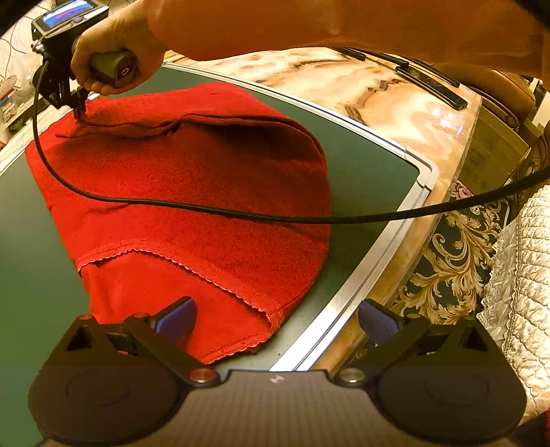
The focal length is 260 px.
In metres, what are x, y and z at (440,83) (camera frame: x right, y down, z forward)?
(0.368, -0.350, 0.418)

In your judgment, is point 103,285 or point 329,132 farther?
point 329,132

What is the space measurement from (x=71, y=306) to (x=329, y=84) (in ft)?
1.490

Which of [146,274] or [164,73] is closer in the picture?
[146,274]

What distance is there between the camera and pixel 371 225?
195 mm

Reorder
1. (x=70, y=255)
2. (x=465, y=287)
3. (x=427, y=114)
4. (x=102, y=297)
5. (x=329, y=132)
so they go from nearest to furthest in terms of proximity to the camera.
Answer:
(x=102, y=297)
(x=70, y=255)
(x=329, y=132)
(x=427, y=114)
(x=465, y=287)

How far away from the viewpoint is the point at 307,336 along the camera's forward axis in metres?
0.148

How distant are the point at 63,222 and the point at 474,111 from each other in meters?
0.727

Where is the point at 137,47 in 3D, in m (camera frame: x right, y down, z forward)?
(-0.121, -0.161, 0.146)

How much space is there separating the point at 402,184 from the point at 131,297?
0.247 meters

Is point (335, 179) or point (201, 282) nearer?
point (201, 282)

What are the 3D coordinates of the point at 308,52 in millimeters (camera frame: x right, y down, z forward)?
(68, -429, 477)

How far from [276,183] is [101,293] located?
15.6cm

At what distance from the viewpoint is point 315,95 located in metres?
0.339

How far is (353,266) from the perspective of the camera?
6.91 inches

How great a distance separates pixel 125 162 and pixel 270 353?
0.219 m

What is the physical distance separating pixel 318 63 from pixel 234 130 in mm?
350

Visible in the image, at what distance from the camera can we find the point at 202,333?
0.459 feet

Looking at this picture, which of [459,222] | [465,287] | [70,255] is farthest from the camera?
[459,222]

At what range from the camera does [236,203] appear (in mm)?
192

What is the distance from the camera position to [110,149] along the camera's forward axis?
0.221 m

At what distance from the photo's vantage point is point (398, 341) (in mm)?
75

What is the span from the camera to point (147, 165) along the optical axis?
21.0 cm
